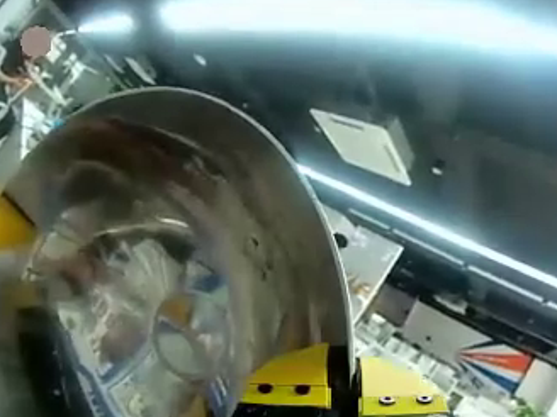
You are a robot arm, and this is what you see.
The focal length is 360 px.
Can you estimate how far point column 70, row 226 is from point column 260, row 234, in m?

0.105 m.

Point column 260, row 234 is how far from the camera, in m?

0.142 m.

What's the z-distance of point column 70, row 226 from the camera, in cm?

16.5 cm.

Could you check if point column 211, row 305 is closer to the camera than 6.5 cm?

No.

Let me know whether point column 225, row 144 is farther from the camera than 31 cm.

No.

